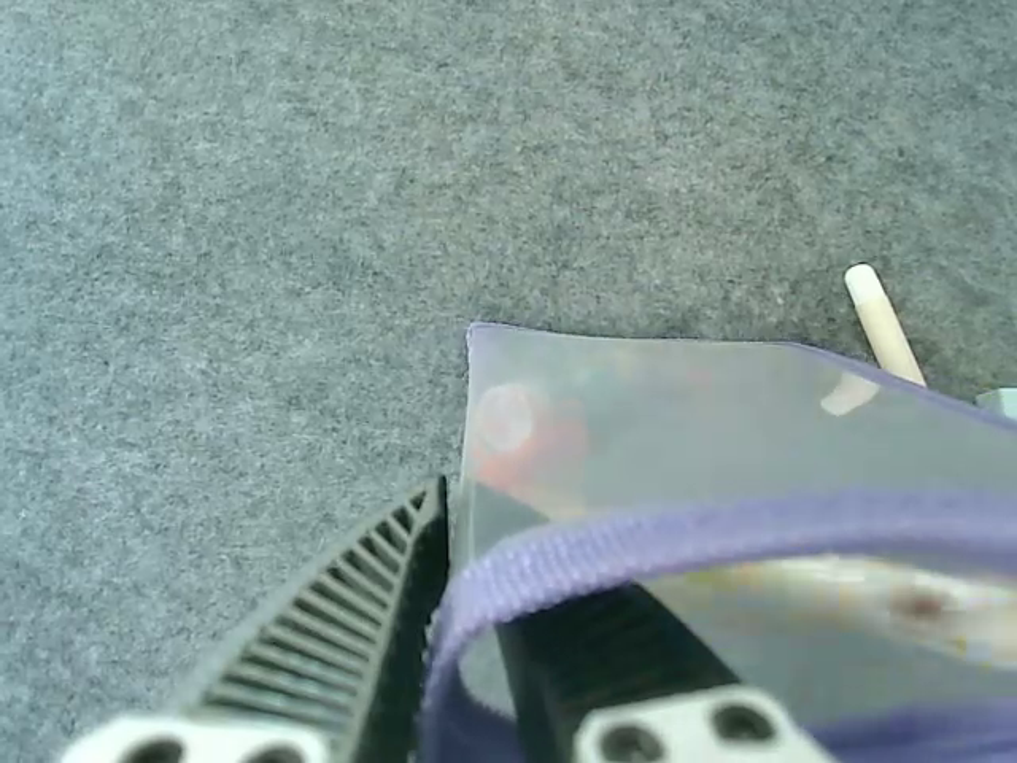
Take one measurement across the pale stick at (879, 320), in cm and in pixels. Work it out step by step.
Physical size ≈ 4.8 cm
Edges: (855, 266), (904, 378)
Size in pixels = √((904 - 855)² + (378 - 266)²) = 122 px
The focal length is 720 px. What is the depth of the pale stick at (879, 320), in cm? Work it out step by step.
Distance = focal length · physical size / size in pixels = 720 · 4.8 / 122 = 28.3 cm
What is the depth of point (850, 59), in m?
0.32
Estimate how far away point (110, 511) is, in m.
0.28
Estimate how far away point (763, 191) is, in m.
0.30
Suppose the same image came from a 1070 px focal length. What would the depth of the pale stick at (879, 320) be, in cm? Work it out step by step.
Distance = focal length · physical size / size in pixels = 1070 · 4.8 / 122 = 42.1 cm
